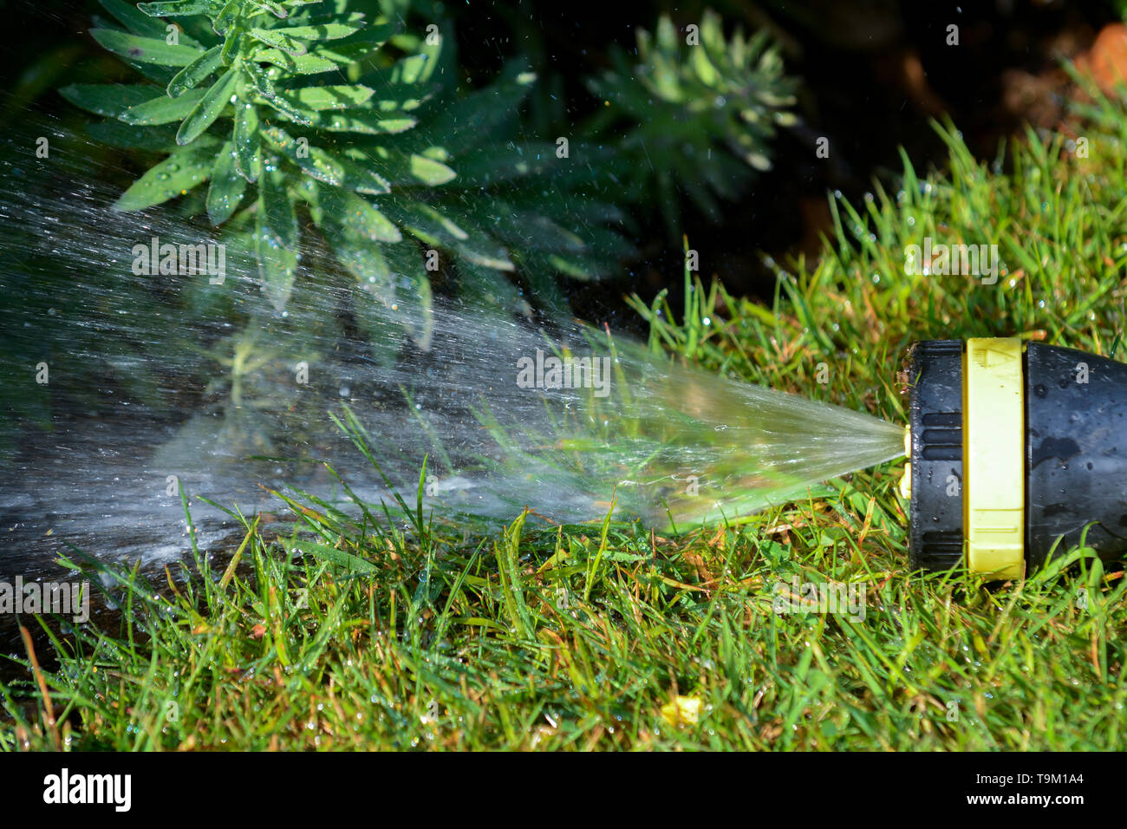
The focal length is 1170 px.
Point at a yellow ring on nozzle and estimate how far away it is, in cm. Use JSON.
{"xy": [994, 457], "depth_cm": 26.0}
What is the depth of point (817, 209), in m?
0.42
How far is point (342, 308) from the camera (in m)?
0.33
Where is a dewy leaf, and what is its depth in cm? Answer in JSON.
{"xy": [276, 238], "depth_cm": 30.2}
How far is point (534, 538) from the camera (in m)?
0.30
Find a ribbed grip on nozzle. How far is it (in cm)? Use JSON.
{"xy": [935, 454], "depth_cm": 26.4}
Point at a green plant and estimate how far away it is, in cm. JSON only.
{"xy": [692, 113], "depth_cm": 38.4}
